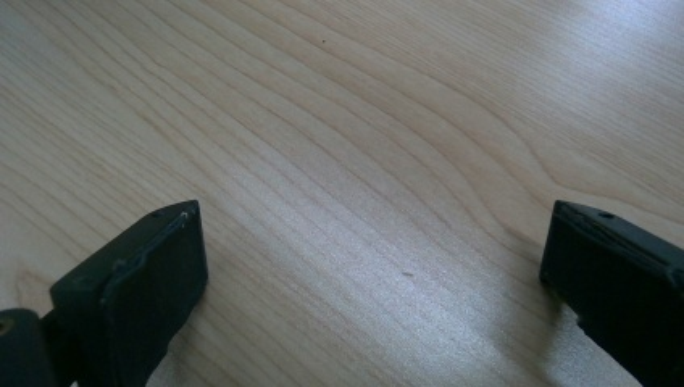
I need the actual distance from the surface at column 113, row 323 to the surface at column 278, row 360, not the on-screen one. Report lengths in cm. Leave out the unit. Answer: 4.5
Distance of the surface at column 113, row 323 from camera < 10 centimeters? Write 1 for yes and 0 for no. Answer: 1
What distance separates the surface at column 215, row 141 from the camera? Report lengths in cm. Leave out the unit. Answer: 11.8
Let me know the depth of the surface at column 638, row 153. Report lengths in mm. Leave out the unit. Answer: 115
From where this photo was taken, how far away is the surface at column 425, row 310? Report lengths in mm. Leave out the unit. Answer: 94
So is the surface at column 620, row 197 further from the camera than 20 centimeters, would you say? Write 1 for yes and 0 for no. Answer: 0
